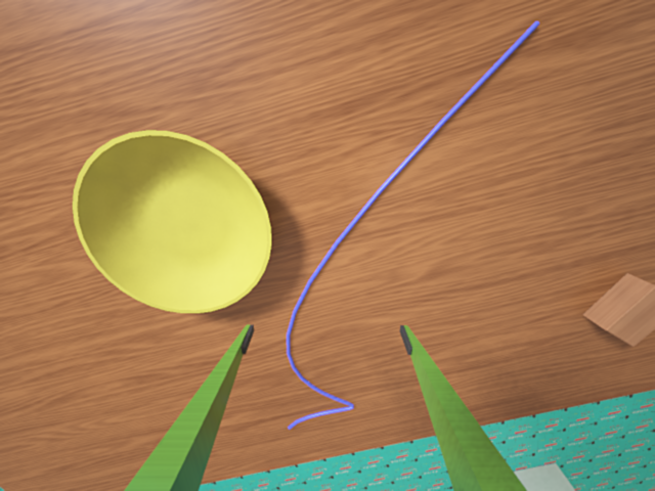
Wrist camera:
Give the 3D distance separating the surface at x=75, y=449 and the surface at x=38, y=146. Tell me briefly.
~35.9 centimetres
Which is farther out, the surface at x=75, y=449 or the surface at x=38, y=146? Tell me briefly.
The surface at x=75, y=449 is farther.
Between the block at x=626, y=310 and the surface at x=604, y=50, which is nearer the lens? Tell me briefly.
The surface at x=604, y=50 is in front.
